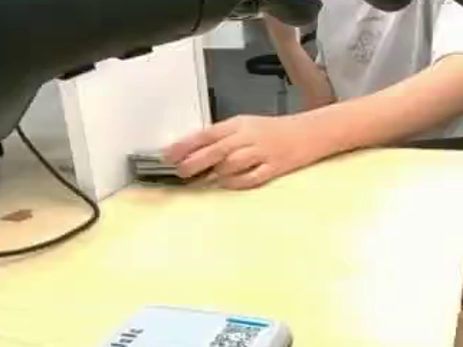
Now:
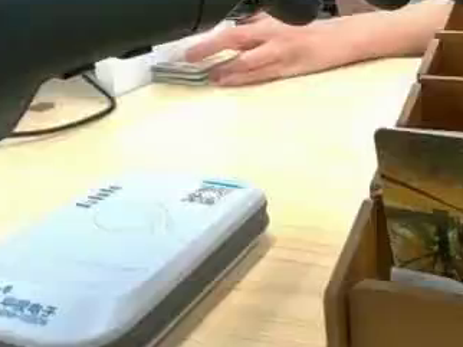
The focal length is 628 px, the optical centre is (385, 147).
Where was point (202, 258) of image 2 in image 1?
out of view
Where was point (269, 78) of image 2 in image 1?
[254, 177]
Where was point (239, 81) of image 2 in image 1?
[224, 181]
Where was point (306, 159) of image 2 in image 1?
[312, 274]
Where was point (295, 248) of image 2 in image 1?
out of view
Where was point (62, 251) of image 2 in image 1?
out of view
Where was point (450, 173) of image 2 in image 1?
out of view
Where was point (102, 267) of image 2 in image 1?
out of view
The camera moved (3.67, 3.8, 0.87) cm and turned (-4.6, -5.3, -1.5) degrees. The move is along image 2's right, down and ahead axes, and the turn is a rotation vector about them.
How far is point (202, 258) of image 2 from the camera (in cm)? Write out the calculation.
In image 1: out of view, so can't triangulate
Depth: about 24.0 cm
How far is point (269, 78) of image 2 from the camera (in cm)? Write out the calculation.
In image 1: (254, 177)
Lens distortion: small
With the camera's turn undone = (254, 177) rotated by (4.6, 5.3, 1.5) degrees = (314, 124)
Disparity in y = 124 - 78 = 46 px
Pixels from centre = 124 - 147 = -23 px
Depth = (focal length * move down - pixels from centre * move ahead) / disparity = (628 * 3.8 - (-23) * 0.87) / 46 = (2386.4 - (-20.01)) / 46 = 2406.41 / 46 = 52.3 cm
